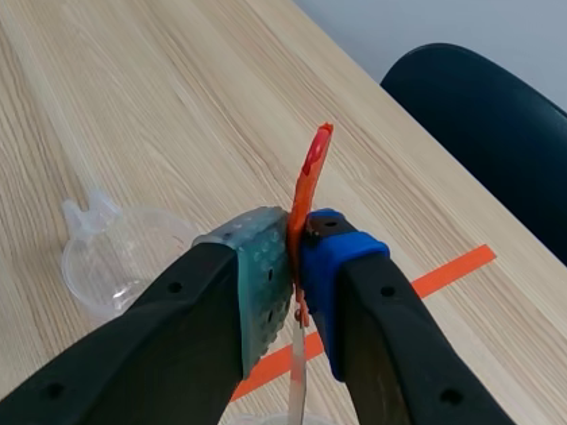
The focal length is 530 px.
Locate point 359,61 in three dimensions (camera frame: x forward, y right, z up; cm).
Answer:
(99.1, 14.5, 28.6)

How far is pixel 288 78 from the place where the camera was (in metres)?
0.68

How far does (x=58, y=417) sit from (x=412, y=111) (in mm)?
669

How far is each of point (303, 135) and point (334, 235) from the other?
0.51 meters

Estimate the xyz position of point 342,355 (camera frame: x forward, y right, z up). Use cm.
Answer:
(10.7, 1.2, -2.9)

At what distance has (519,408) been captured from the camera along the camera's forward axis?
0.42 metres

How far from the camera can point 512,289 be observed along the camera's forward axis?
50.1 centimetres

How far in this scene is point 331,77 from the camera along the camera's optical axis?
69.8 centimetres

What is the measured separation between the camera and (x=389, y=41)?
37.53 inches

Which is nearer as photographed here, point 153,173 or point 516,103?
point 153,173

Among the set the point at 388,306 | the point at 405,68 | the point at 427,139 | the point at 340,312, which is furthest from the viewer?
the point at 405,68

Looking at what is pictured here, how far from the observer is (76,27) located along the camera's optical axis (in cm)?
70.3

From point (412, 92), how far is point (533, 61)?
0.42 meters

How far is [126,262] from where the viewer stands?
1.512 ft

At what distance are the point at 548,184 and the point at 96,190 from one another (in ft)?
1.58

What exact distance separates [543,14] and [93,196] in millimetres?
797

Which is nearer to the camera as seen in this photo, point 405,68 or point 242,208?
point 242,208

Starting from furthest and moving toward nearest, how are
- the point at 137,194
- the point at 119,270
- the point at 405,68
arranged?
the point at 405,68, the point at 137,194, the point at 119,270

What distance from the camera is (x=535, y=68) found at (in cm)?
95.4

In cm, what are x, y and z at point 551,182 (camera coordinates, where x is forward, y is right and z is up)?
(56.9, 30.4, 3.4)

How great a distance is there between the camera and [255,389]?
0.41 meters

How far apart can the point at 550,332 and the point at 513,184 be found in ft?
0.64
